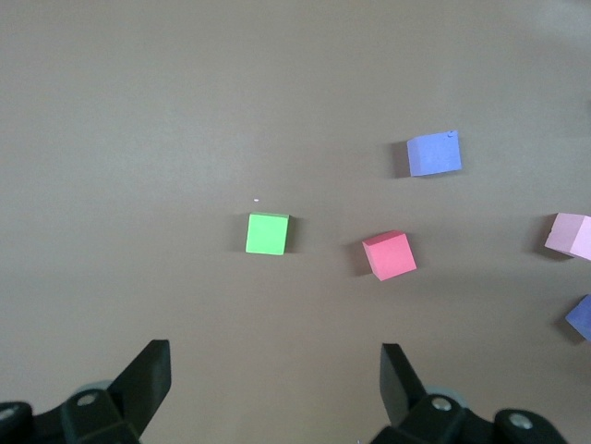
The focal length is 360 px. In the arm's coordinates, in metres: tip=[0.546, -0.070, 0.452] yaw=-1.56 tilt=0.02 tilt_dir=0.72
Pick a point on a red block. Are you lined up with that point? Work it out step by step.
Red block: at (388, 256)
Spot straight below the gripper: (297, 243)
Error right in the image ≈ 0.144 m
Error up in the image ≈ -0.017 m
Image right, in the arm's axes = (cos(yaw), sin(yaw)) = (cos(-1.56), sin(-1.56)) = (0.011, -1.000)
Image up, in the arm's axes = (-sin(yaw), cos(yaw)) = (1.000, 0.011)
Move = error right · image right + error up · image up = 0.144 · (0.011, -1.000) + (-0.017) · (1.000, 0.011) = (-0.015, -0.144) m
Goal = tip + move = (0.546, -0.070) + (-0.015, -0.144) = (0.531, -0.214) m
Length of the move = √((-0.015)² + (-0.144)²) = 0.145 m
Lined up (within 0.02 m)? 0.145 ≥ 0.02, so no
